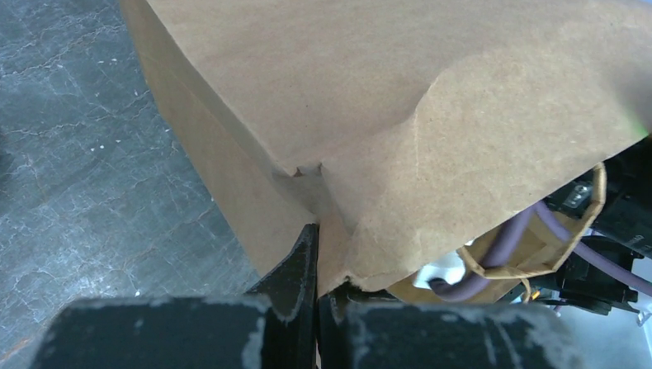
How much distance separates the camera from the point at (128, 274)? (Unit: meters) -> 0.311 m
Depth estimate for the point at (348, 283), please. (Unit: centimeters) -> 8.7 cm
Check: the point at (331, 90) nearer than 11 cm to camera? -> No
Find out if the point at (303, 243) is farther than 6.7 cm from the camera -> Yes
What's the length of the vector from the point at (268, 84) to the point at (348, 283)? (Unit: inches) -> 3.4 in
